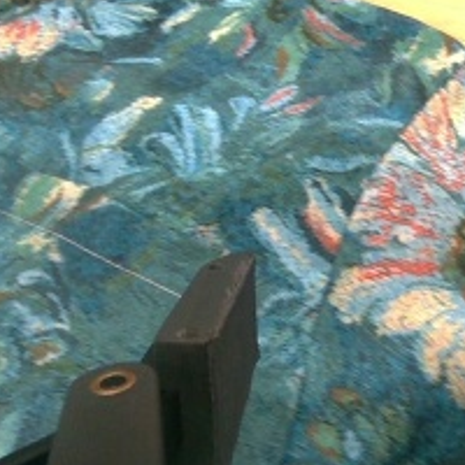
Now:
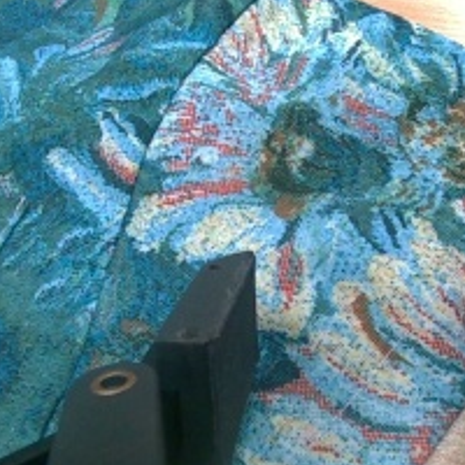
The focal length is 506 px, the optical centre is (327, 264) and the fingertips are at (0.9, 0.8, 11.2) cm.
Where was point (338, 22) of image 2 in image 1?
out of view
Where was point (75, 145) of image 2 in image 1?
[281, 208]
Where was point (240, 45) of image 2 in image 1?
[430, 126]
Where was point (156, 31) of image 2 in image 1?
[358, 105]
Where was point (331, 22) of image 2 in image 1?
out of view
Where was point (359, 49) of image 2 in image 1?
out of view
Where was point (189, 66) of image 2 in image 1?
[388, 144]
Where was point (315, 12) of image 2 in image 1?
out of view
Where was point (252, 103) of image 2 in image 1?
[448, 189]
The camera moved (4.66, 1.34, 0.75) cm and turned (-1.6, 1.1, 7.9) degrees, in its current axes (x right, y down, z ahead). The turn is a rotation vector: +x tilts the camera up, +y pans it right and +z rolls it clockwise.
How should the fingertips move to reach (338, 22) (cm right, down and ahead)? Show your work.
Match in image 1: out of view, so can't triangulate
Estimated depth ~ 14.6 cm
Right of the camera = (x - centre x) * depth / focal length = (338 - 327) * 14.6 / 506 = 0.3 cm
Down from the camera = (y - centre y) * depth / focal length = (22 - 264) * 14.6 / 506 = -7.0 cm
Offset = (right, down, depth) - fingertips = (0.3, -7.0, 14.6) - (0.9, 0.8, 11.2) = (-0.6, -7.8, 3.4) cm
If I closed now, would that point be between the fingertips? no
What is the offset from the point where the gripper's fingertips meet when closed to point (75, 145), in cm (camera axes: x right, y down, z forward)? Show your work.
Match in image 1: (281, 208)
Lens distortion: small
Corrected for the turn = (281, 208) rotated by (1.6, -1.1, -7.9) degrees = (263, 201)
Shift in x = 263 - 75 = 188 px
Pixels from centre = 263 - 327 = -64 px
Depth = (focal length * move right - pixels from centre * move ahead) / shift = (506 * 4.66 - (-64) * 0.75) / 188 = (2357.96 - (-48)) / 188 = 2405.96 / 188 = 12.8 cm
Right of the camera = (x - centre x) * depth / focal length = (75 - 327) * 12.8 / 506 = -6.4 cm
Down from the camera = (y - centre y) * depth / focal length = (145 - 264) * 12.8 / 506 = -3.0 cm
Offset = (right, down, depth) - fingertips = (-6.4, -3.0, 12.8) - (0.9, 0.8, 11.2) = (-7.3, -3.8, 1.6) cm
If I closed now, would that point be between the fingertips? no
